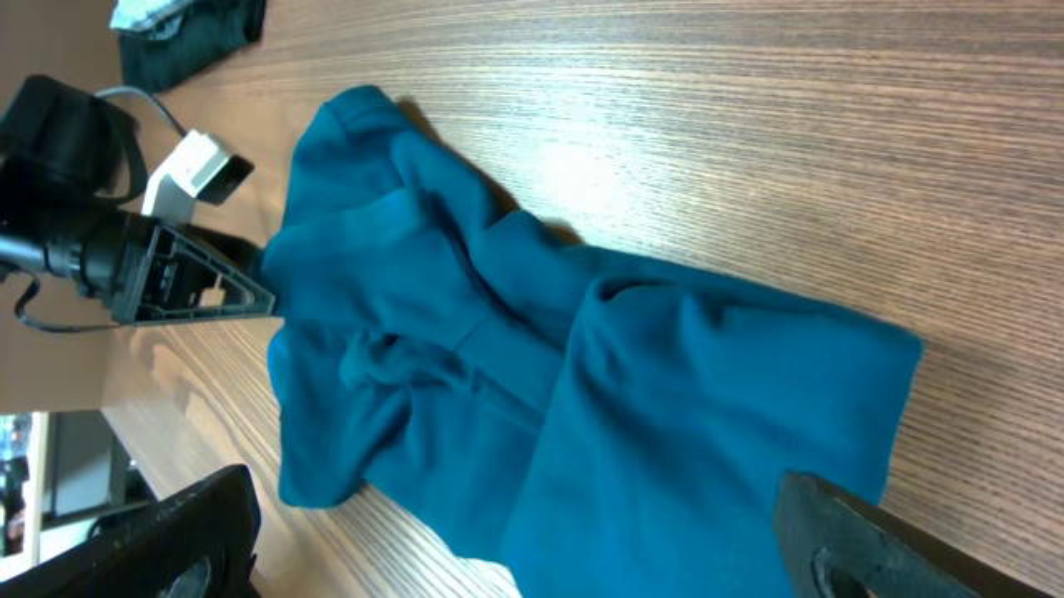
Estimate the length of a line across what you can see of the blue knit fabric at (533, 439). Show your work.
True span: about 18.1 cm
Edge pixels: (480, 556), (619, 253)
Apparent span = sqrt((619 - 480)^2 + (556 - 253)^2) = 333 px
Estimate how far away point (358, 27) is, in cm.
40.6
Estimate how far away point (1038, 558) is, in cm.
17.3
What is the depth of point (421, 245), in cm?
31.5
